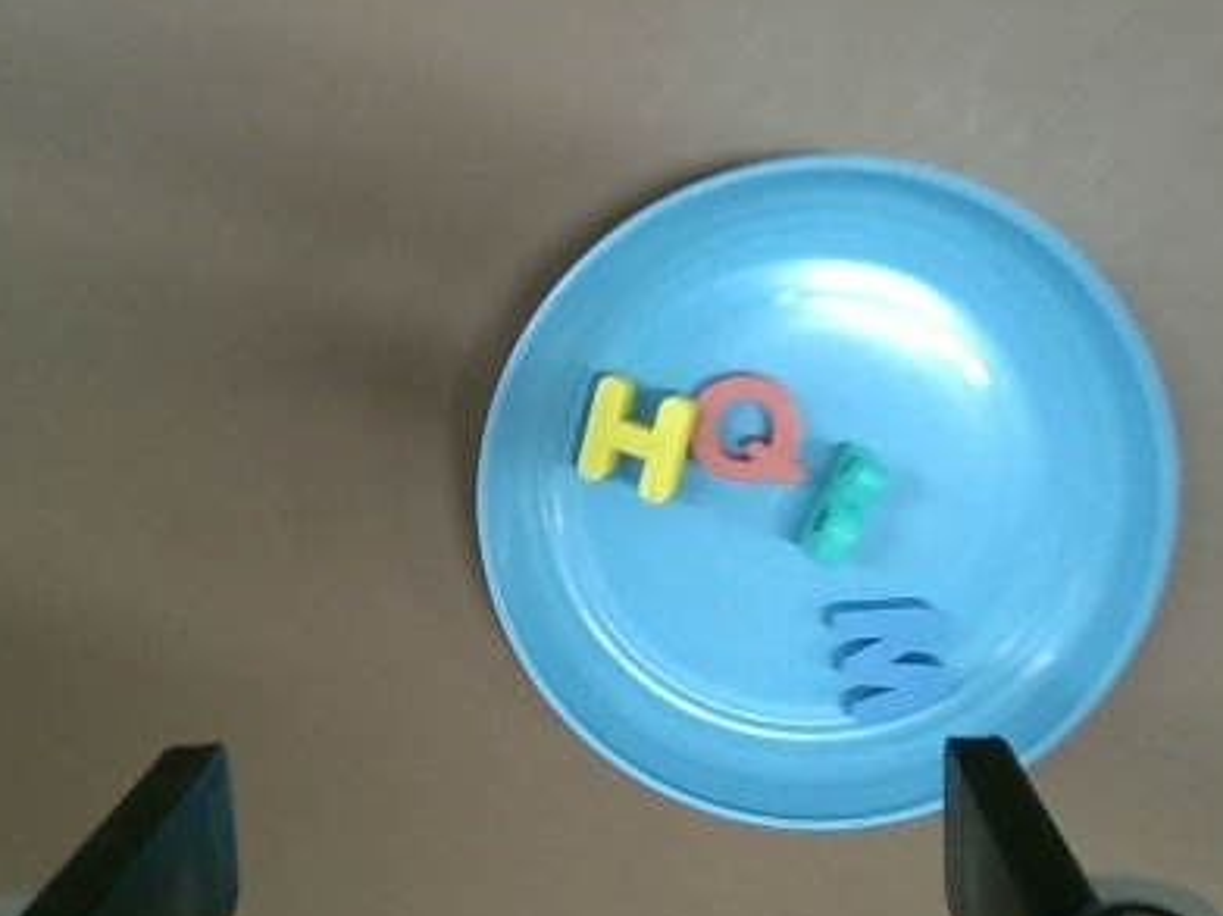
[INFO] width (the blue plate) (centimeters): 19.7
